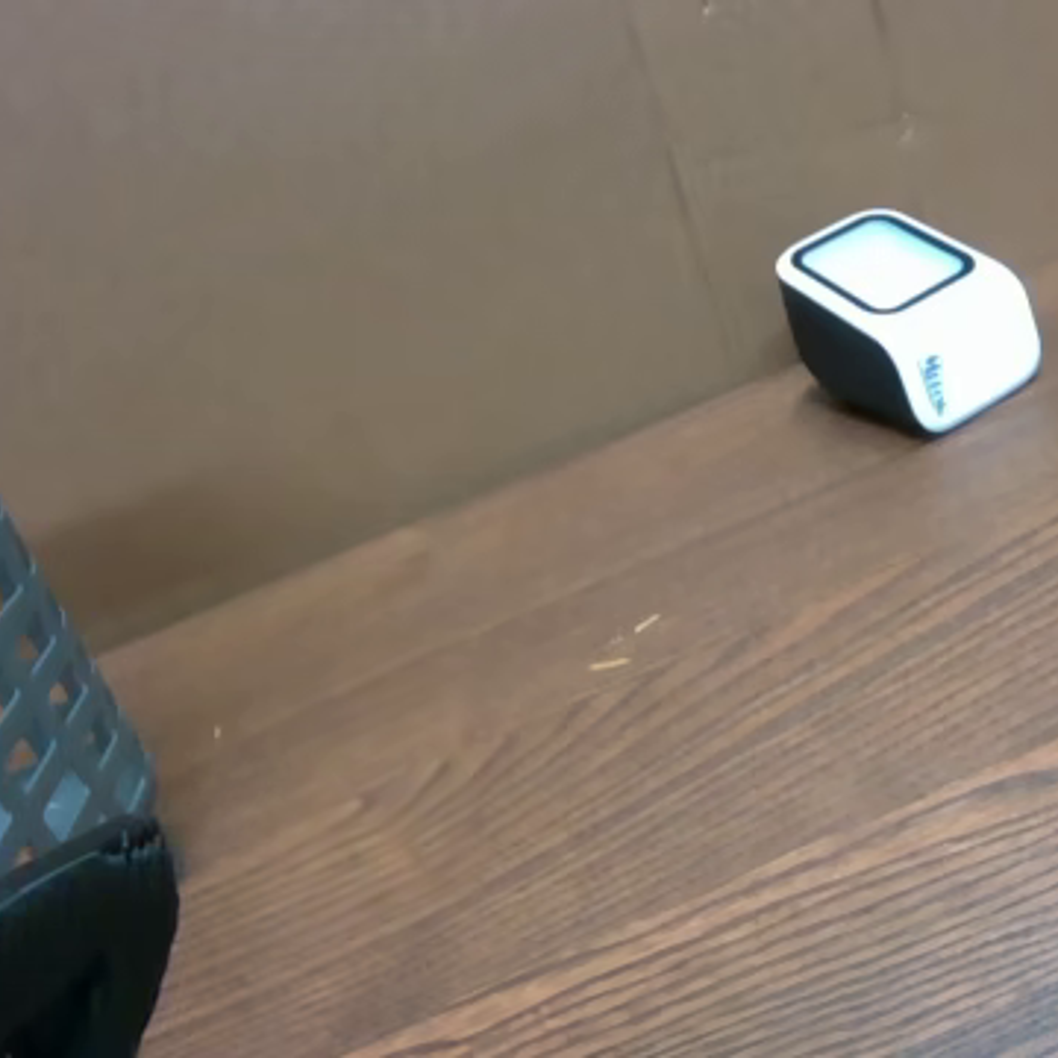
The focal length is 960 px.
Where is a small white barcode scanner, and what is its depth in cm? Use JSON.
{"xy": [906, 307], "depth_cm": 48.5}
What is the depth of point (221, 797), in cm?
43.5
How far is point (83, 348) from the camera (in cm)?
55.7
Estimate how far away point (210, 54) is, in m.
0.51
